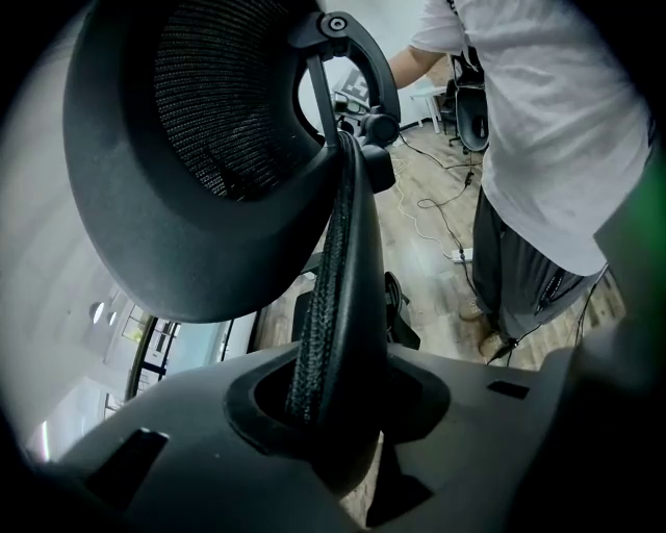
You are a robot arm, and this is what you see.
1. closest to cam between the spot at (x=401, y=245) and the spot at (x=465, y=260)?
Looks like the spot at (x=465, y=260).
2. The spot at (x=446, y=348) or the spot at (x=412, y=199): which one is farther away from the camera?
The farther one is the spot at (x=412, y=199).
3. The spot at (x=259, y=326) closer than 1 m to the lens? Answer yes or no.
No
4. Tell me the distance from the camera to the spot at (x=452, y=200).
That's 1.45 m.
